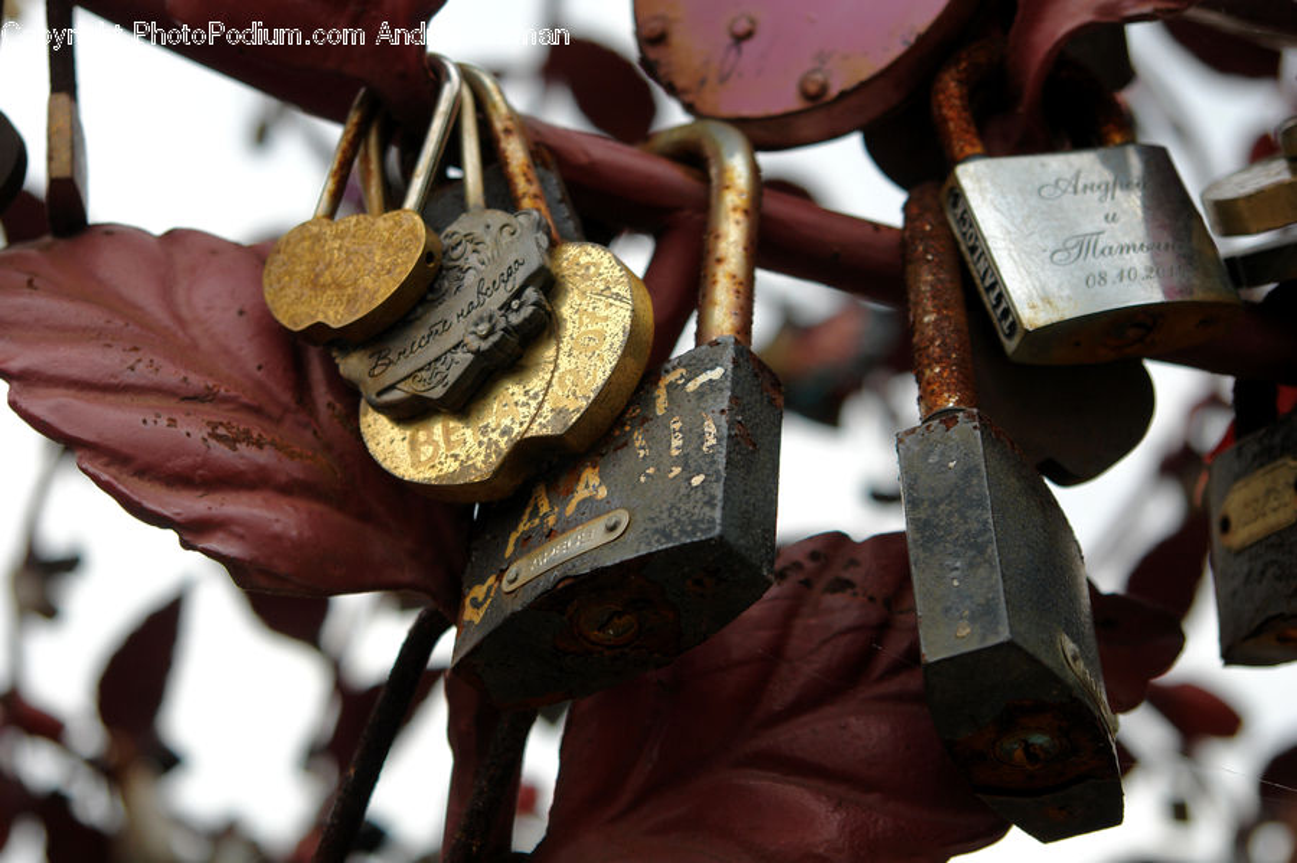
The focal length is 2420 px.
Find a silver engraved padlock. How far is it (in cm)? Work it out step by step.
Location: (1077, 235)
Endpoints: (933, 97), (1198, 342)
Size in pixels = √((1198 - 933)² + (342 - 97)²) = 361 px
Actual size ≈ 5.8 cm
Depth = focal length · actual size / size in pixels = 2420 · 5.8 / 361 = 38.9 cm
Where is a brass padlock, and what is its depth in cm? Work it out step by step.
Location: (995, 582)
Endpoints: (914, 190), (1058, 836)
Size in pixels = √((1058 - 914)² + (836 - 190)²) = 662 px
Actual size ≈ 9.5 cm
Depth = focal length · actual size / size in pixels = 2420 · 9.5 / 662 = 34.7 cm
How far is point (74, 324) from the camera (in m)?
0.372
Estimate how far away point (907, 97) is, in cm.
45.3
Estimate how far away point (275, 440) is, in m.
0.370
